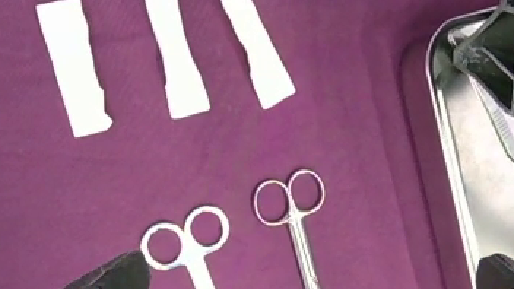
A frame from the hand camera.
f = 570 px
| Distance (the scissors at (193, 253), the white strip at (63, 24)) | 146 millimeters. |
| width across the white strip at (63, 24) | 20 millimeters. |
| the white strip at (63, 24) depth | 300 millimeters. |
